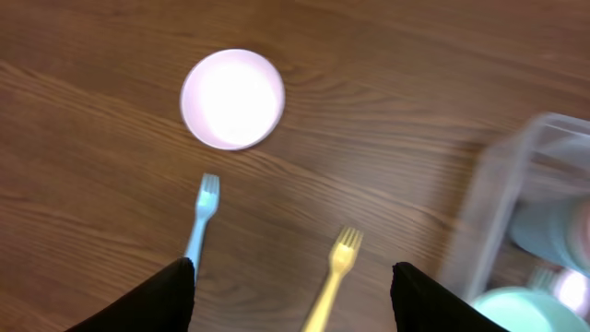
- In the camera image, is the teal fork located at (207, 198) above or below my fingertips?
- Above.
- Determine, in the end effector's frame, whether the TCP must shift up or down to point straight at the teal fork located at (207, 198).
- Down.
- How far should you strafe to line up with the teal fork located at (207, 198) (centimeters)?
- 11.0 cm to the left.
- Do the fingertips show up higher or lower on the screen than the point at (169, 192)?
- Lower.
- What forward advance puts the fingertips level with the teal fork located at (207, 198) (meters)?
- 0.246 m.
